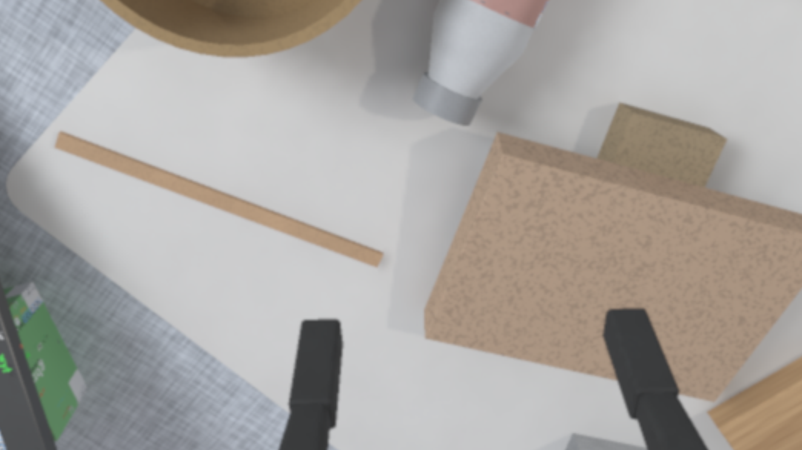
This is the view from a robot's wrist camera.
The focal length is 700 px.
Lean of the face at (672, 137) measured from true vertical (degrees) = 90
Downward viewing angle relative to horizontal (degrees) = 65
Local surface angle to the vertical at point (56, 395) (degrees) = 0
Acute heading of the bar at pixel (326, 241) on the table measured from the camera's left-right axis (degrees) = 24
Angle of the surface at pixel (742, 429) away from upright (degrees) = 90
